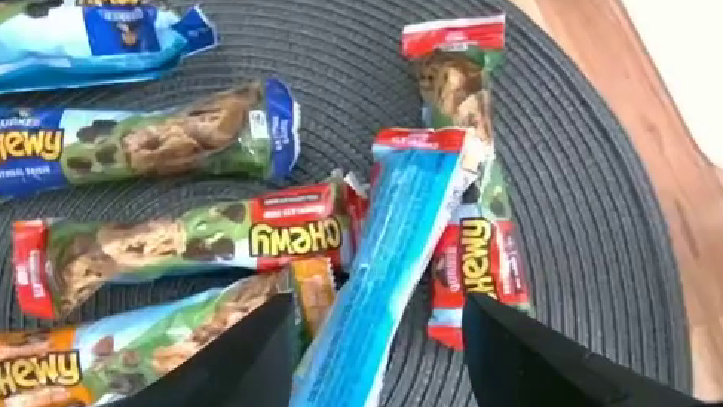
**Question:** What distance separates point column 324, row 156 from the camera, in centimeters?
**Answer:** It's 20.5 centimeters away.

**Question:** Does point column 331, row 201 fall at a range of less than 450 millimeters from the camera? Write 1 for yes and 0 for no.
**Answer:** 1

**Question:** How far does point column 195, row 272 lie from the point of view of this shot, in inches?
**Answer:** 6.6 inches from the camera.

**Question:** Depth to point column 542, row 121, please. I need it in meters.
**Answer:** I'd say 0.220 meters.

